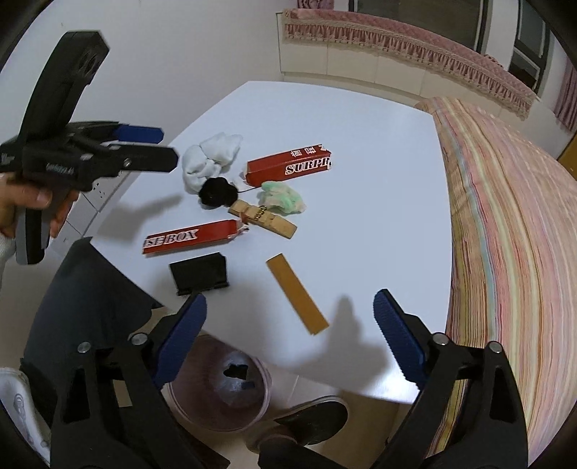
<question>Which horizontal direction in the camera image points from the dark shoe @ (313, 422) toward the black fuzzy ball @ (215, 192): left or right?</question>
<answer>left</answer>
<question>Which of the black fuzzy ball @ (215, 192) or the dark shoe @ (313, 422) could the wrist camera touch with a longer straight move?</question>
<answer>the dark shoe</answer>
<question>Suppose a cable pulls the tan strip @ (289, 282) and the dark shoe @ (313, 422) toward the lens at the same speed. Does the dark shoe @ (313, 422) arrive first?</question>
<answer>no</answer>
